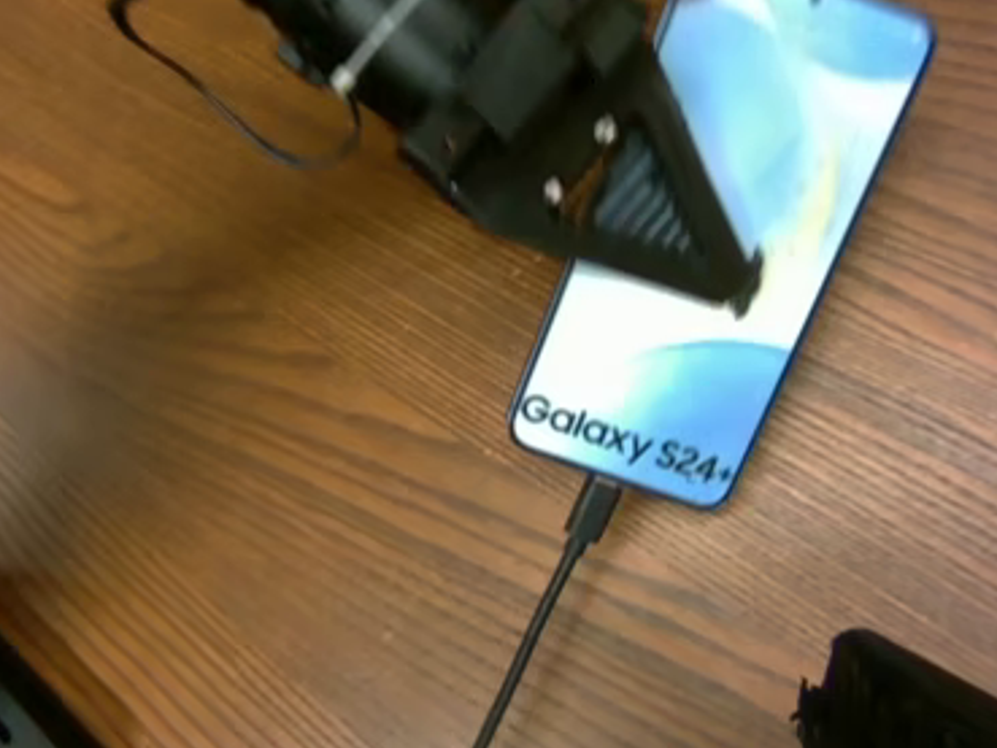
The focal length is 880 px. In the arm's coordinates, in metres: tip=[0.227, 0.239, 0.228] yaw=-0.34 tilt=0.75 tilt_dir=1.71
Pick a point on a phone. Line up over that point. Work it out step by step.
Phone: pixel (795, 58)
Where the gripper would land: (669, 587)
Error right in the picture ≈ 0.053 m
Error up in the picture ≈ 0.157 m
Picture right, in the arm's axes = (cos(yaw), sin(yaw)) = (cos(-0.34), sin(-0.34)) = (0.943, -0.333)
Picture up, in the arm's axes = (-sin(yaw), cos(yaw)) = (0.333, 0.943)
Move = error right * picture right + error up * picture up = 0.053 * (0.943, -0.333) + 0.157 * (0.333, 0.943) = (0.102, 0.130) m
New position = tip + move = (0.227, 0.239) + (0.102, 0.130) = (0.329, 0.369) m
Length of the move = sqrt(0.102^2 + 0.130^2) = 0.165 m
Lined up before moving (within 0.02 m)? 0.165 >= 0.02, so no
